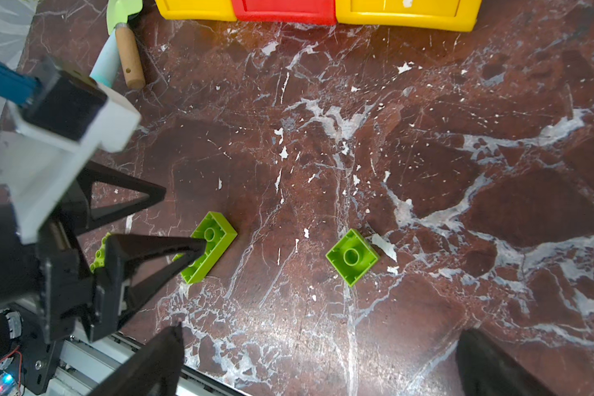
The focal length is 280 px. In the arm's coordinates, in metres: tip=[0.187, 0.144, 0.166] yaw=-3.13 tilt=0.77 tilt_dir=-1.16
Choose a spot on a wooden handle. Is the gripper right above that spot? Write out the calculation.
Wooden handle: at (126, 43)
Going straight down, the gripper lands at: (378, 284)
Error right in the image ≈ -0.316 m
Error up in the image ≈ 0.286 m
Image right, in the arm's axes = (cos(yaw), sin(yaw)) = (cos(-3.13), sin(-3.13)) = (-1.000, -0.012)
Image up, in the arm's axes = (-sin(yaw), cos(yaw)) = (0.012, -1.000)
Move = error right × image right + error up × image up = -0.316 × (-1.000, -0.012) + 0.286 × (0.012, -1.000) = (0.319, -0.282) m
New position = tip + move = (0.187, 0.144) + (0.319, -0.282) = (0.506, -0.138) m
Length of the move = √(0.319² + (-0.282)²) = 0.426 m
Lined up (within 0.02 m)? 0.426 ≥ 0.02, so no
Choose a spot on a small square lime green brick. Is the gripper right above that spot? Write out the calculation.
Small square lime green brick: at (352, 255)
Going straight down, the gripper lands at: (378, 284)
Error right in the image ≈ -0.018 m
Error up in the image ≈ 0.023 m
Image right, in the arm's axes = (cos(yaw), sin(yaw)) = (cos(-3.13), sin(-3.13)) = (-1.000, -0.012)
Image up, in the arm's axes = (-sin(yaw), cos(yaw)) = (0.012, -1.000)
Move = error right × image right + error up × image up = -0.018 × (-1.000, -0.012) + 0.023 × (0.012, -1.000) = (0.018, -0.023) m
New position = tip + move = (0.187, 0.144) + (0.018, -0.023) = (0.205, 0.121) m
Length of the move = √(0.018² + (-0.023)²) = 0.029 m
Lined up (within 0.02 m)? 0.029 ≥ 0.02, so no
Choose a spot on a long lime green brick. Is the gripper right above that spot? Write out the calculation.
Long lime green brick: at (215, 229)
Going straight down, the gripper lands at: (378, 284)
Error right in the image ≈ -0.157 m
Error up in the image ≈ 0.048 m
Image right, in the arm's axes = (cos(yaw), sin(yaw)) = (cos(-3.13), sin(-3.13)) = (-1.000, -0.012)
Image up, in the arm's axes = (-sin(yaw), cos(yaw)) = (0.012, -1.000)
Move = error right × image right + error up × image up = -0.157 × (-1.000, -0.012) + 0.048 × (0.012, -1.000) = (0.158, -0.046) m
New position = tip + move = (0.187, 0.144) + (0.158, -0.046) = (0.345, 0.098) m
Length of the move = √(0.158² + (-0.046)²) = 0.165 m
Lined up (within 0.02 m)? 0.165 ≥ 0.02, so no
